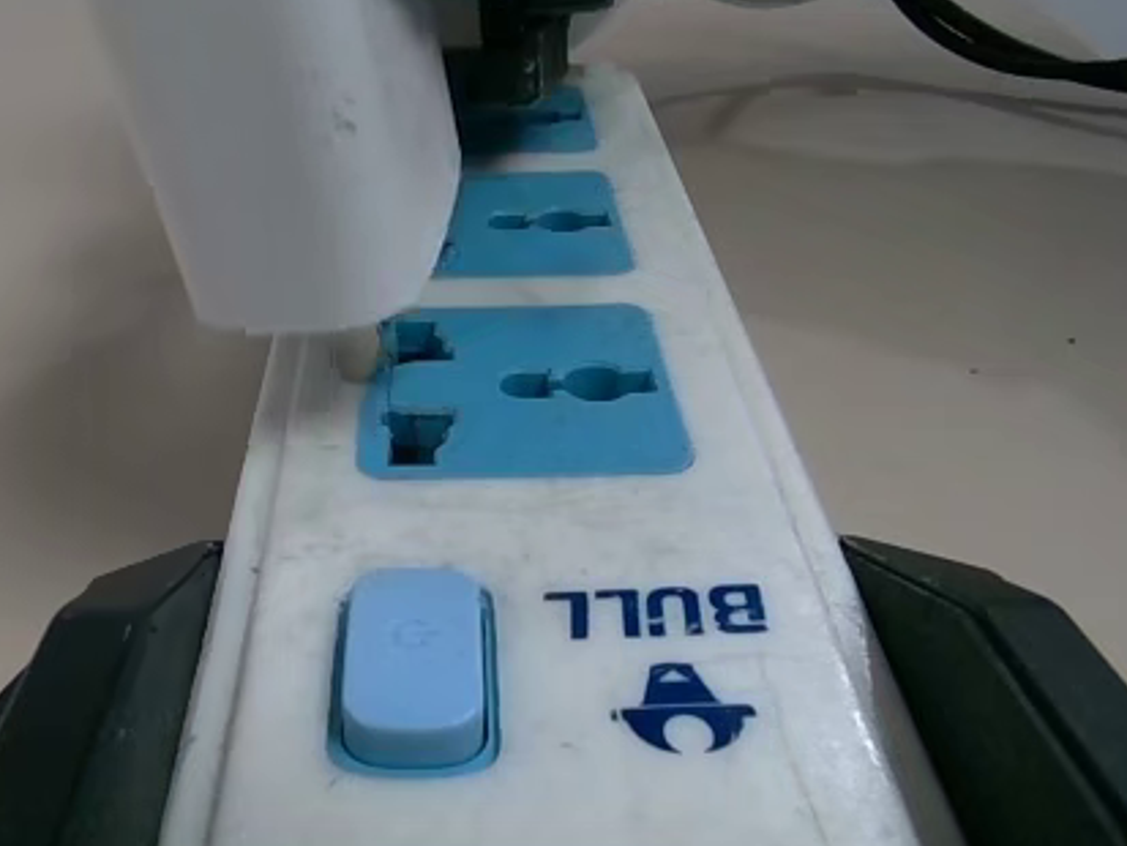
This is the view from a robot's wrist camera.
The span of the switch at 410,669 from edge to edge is 1.2 centimeters.
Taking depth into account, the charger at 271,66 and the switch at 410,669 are 4.7 centimeters apart.
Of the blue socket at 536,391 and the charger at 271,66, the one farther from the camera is the blue socket.
